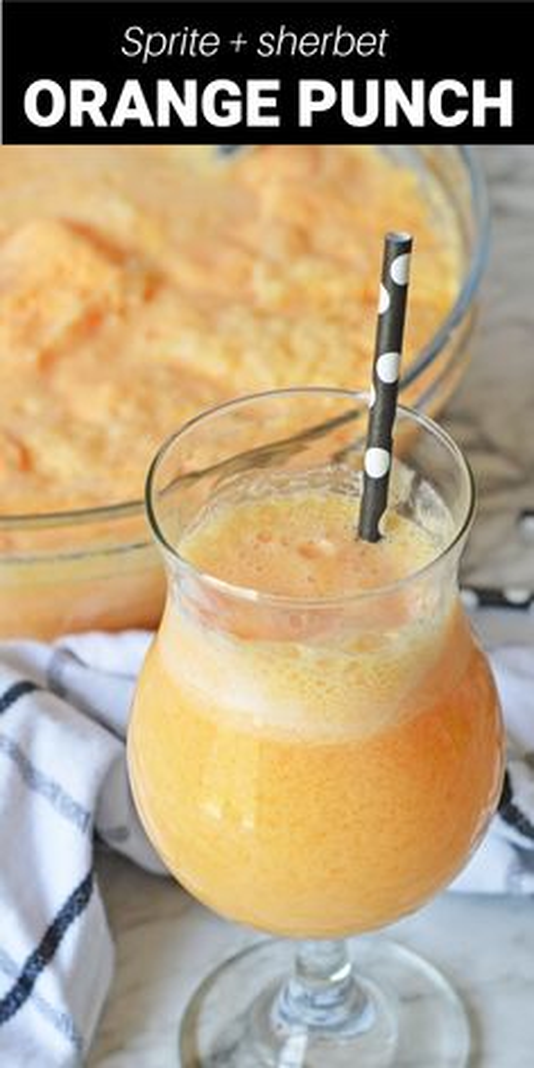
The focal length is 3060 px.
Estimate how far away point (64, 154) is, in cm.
103.5
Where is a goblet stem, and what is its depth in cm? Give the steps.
Pixel: (324, 992)
Endpoints: (299, 944), (345, 1032)
Apparent span = sqrt((345 - 299)**2 + (1032 - 944)**2) = 99 px
Actual span ~ 2.7 cm
Depth = focal length * actual span / apparent span = 3060 * 2.7 / 99 = 83.5 cm
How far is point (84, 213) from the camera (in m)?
0.998
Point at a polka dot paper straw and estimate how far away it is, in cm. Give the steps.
Pixel: (385, 383)
Endpoints: (369, 539), (399, 234)
Apparent span = sqrt((399 - 369)**2 + (539 - 234)**2) = 306 px
Actual span ~ 7.0 cm
Depth = focal length * actual span / apparent span = 3060 * 7.0 / 306 = 70.0 cm
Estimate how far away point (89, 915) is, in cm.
80.5
